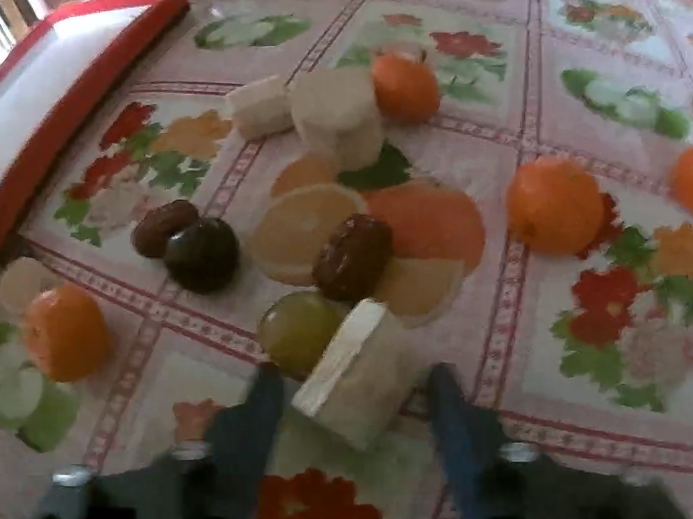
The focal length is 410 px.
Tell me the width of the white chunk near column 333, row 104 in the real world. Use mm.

33 mm.

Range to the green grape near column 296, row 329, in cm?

12.1 cm.

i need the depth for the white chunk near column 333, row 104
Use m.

0.151 m.

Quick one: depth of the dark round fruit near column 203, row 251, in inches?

5.3 in.

